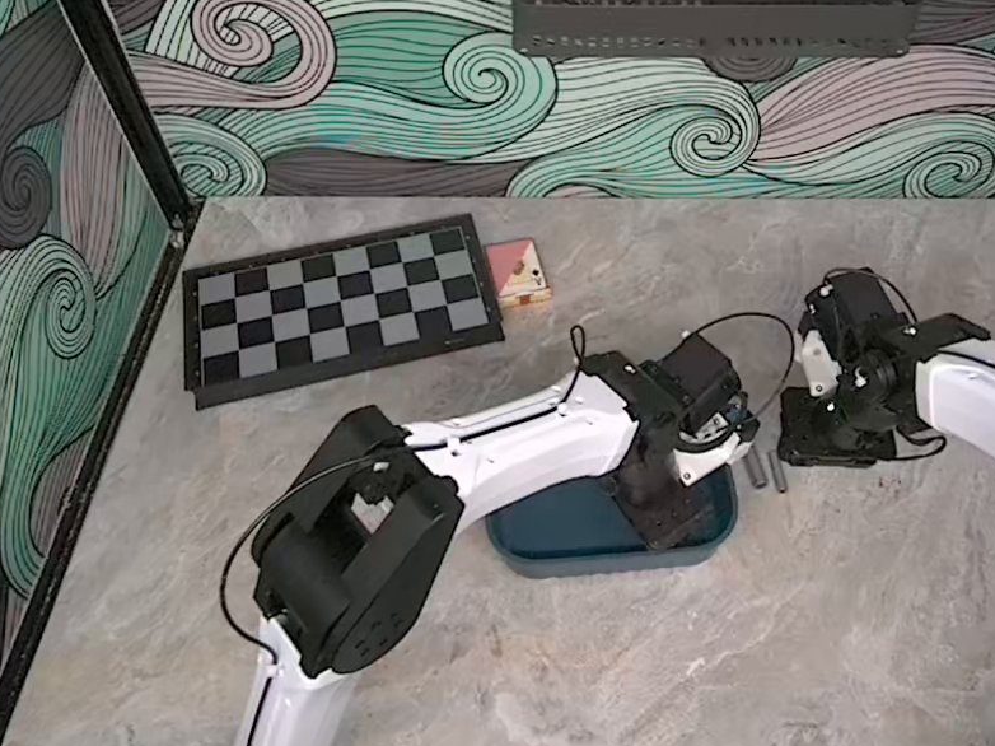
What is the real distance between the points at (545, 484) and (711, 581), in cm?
36.7
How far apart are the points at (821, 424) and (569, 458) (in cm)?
29.6
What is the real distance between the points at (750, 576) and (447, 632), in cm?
29.9
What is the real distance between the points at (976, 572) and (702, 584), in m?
0.27
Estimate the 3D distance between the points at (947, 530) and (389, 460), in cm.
64.6
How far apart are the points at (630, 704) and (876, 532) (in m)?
0.30
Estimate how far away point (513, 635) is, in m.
0.87
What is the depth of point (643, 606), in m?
0.89
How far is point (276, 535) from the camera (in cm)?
53.8
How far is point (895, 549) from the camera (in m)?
0.93
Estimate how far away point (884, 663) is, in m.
0.85
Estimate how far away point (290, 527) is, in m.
0.54
